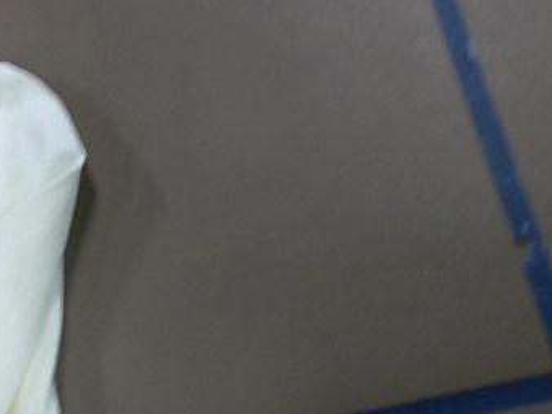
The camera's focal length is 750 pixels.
Say the depth of the point at (120, 296). 32.3 cm
Judging from the image, how far is the point at (439, 367) from the point at (440, 107)? 10.3 cm
Need depth of the point at (546, 226) from the camera. 29.2 cm
Estimate the distance from the camera to the point at (440, 107). 31.1 cm
Need depth of the point at (236, 408) from the camera. 30.2 cm
